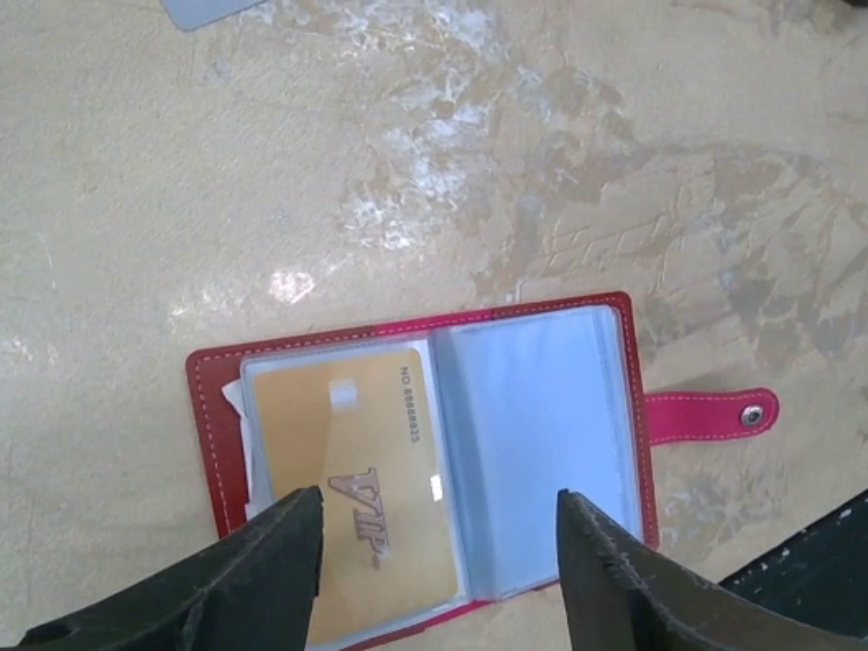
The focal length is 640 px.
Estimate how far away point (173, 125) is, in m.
0.19
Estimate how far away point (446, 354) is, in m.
0.21
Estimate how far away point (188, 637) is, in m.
0.08
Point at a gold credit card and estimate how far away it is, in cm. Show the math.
Pixel: (347, 423)
Endpoints: (333, 359), (386, 620)
Apparent span = sqrt((386 - 333)^2 + (620 - 359)^2) = 266 px
Real span ≈ 8.5 cm
Distance from the camera = focal length * real span / apparent span = 640 * 8.5 / 266 = 20.5 cm
